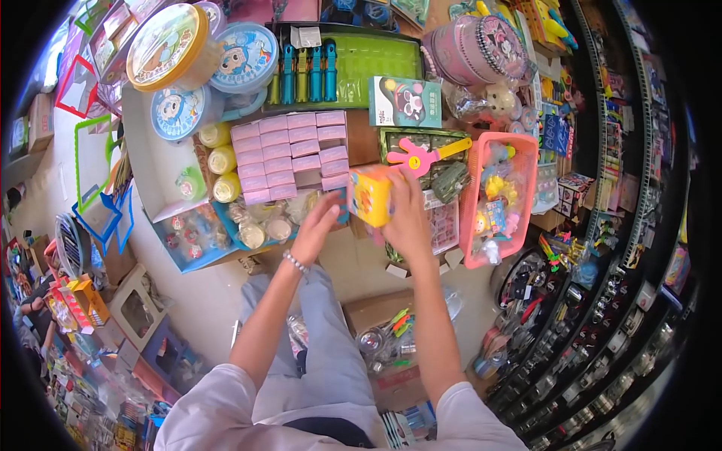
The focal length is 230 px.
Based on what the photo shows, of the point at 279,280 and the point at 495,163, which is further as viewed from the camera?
the point at 495,163

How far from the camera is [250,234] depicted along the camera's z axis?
757mm

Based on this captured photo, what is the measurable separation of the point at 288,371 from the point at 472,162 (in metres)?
0.796

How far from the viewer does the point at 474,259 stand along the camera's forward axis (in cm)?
68.8

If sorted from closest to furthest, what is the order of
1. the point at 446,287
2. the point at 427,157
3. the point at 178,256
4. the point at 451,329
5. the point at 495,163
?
the point at 451,329 → the point at 427,157 → the point at 495,163 → the point at 178,256 → the point at 446,287

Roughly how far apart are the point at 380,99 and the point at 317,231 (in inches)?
12.86

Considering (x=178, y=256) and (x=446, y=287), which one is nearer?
(x=178, y=256)

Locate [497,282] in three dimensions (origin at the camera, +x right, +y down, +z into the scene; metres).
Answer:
(1.185, 0.488, 1.564)

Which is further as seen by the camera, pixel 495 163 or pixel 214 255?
pixel 214 255

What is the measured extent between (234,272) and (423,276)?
0.958m

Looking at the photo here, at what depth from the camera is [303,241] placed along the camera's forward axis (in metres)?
0.408

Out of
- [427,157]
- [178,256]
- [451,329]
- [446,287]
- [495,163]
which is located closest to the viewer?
[451,329]

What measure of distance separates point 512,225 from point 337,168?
607mm

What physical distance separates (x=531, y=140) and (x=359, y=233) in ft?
2.385

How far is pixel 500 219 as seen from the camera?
650 mm

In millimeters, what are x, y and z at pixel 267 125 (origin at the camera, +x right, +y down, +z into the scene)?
(-189, -218, 463)

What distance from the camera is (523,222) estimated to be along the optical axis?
2.339 feet

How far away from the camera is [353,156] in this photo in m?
0.624

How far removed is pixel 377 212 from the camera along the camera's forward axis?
427 mm

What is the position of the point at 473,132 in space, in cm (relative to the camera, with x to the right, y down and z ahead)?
(38.8, -28.6, 62.8)

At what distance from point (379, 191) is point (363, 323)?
3.253 feet

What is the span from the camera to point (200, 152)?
459mm

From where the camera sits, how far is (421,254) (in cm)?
39.7
